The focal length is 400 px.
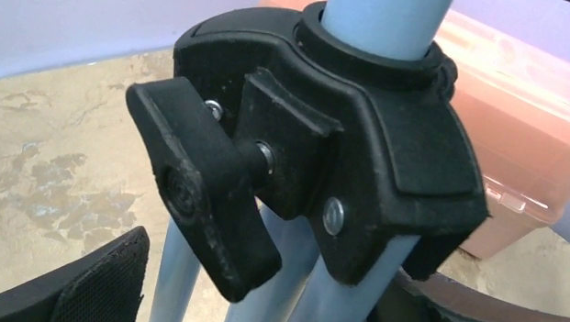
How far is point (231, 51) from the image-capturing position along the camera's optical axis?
0.087m

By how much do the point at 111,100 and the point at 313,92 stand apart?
0.528 metres

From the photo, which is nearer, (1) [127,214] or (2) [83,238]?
(2) [83,238]

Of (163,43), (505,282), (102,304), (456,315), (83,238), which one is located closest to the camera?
(456,315)

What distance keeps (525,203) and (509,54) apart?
17.3 centimetres

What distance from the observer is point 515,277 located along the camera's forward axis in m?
0.509

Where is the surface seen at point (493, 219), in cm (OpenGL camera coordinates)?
(23.4, -6.6, -45.3)

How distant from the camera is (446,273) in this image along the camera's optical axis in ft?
1.577

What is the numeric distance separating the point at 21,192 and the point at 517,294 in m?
0.578

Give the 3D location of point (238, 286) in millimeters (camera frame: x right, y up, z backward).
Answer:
(-9, -25, -76)

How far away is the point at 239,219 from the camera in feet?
0.252

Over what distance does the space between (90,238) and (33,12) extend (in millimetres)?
344

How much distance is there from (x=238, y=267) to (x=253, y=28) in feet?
0.164

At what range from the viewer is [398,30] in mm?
73

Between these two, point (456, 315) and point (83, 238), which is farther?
point (83, 238)

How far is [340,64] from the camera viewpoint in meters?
0.075

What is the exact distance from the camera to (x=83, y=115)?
501 millimetres

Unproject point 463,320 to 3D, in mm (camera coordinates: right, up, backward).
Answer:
(29, -26, -65)

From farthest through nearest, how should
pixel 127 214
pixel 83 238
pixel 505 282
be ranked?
pixel 505 282 → pixel 127 214 → pixel 83 238

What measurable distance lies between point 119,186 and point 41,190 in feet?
0.256

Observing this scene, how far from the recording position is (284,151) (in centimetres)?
7.9

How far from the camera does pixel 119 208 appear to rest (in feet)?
1.360
